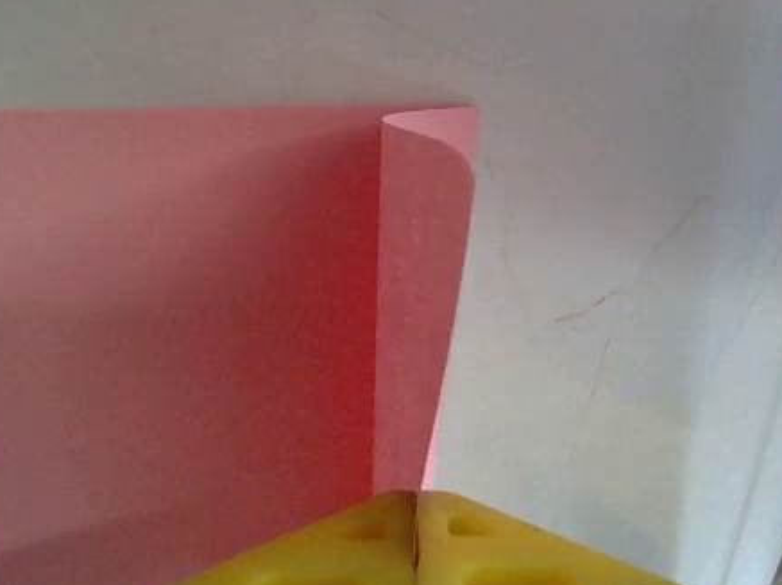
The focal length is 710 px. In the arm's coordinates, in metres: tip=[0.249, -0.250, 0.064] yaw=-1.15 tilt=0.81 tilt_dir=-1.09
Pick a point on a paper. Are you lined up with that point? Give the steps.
Paper: at (208, 294)
Going straight down, the gripper lands at: (222, 393)
Offset right in the picture ~ 0.000 m
Offset up in the picture ~ 0.020 m
Picture right, in the arm's axes = (cos(yaw), sin(yaw)) = (cos(-1.15), sin(-1.15)) = (0.408, -0.913)
Picture up, in the arm's axes = (-sin(yaw), cos(yaw)) = (0.913, 0.408)
Move = offset right * picture right + offset up * picture up = 0.000 * (0.408, -0.913) + 0.020 * (0.913, 0.408) = (0.018, 0.008) m
Target = tip + move = (0.249, -0.250) + (0.018, 0.008) = (0.267, -0.242) m
Distance to move = sqrt(0.018**2 + 0.008**2) = 0.01970 m
Lined up (within 0.02 m)? 0.01970 < 0.02, so yes
